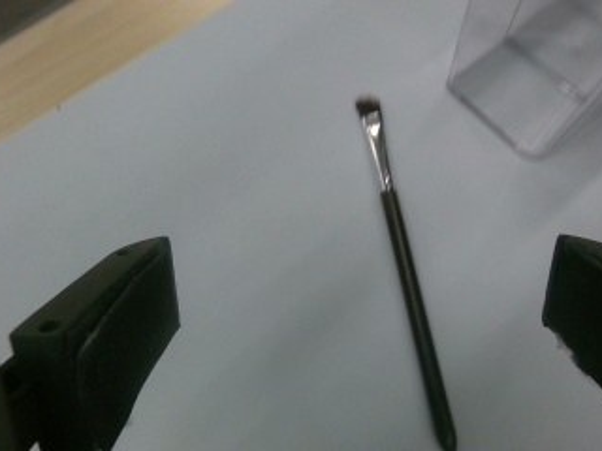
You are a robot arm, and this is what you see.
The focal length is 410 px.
[request] Length of the straight line joining pixel (443, 341) and the thin brush at pixel (403, 273)? A rough figure will do.
[reply] 3 cm.
[request] Say the depth of pixel (552, 186). A rough figure will do.
[reply] 17 cm.
[request] what is distance of the thin brush at pixel (403, 273) to the camera
A rough figure will do.
[reply] 17 cm.
[request] Estimate the true distance between pixel (160, 294) and pixel (565, 100). A rough figure will do.
[reply] 19 cm.
[request] Camera-to-pixel (160, 294) range? A rough figure will do.
[reply] 9 cm.
[request] Is pixel (593, 124) more than 8 cm from where the picture was taken? Yes or no?
[reply] Yes.
